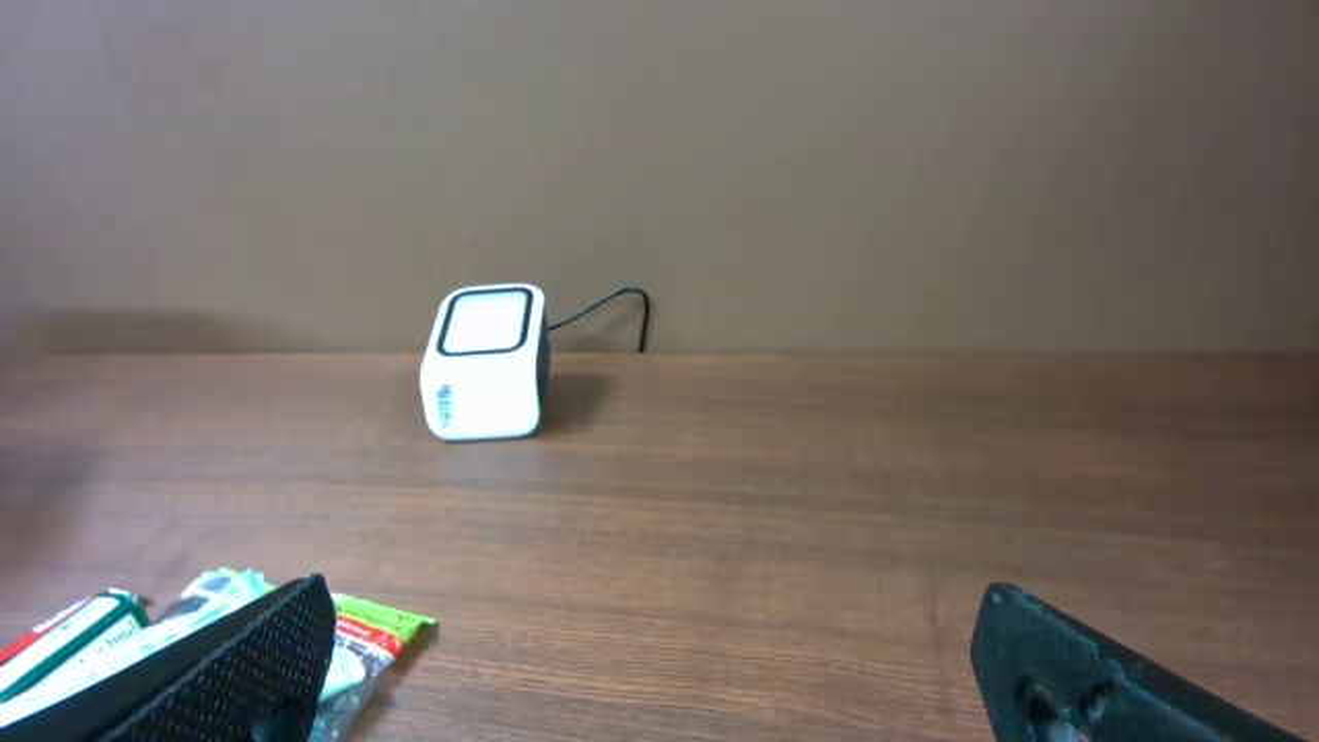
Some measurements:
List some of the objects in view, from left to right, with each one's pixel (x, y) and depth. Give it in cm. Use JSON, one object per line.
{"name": "white plastic snack bag", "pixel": [209, 598], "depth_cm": 35.0}
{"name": "white electronic device", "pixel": [485, 361], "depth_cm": 50.0}

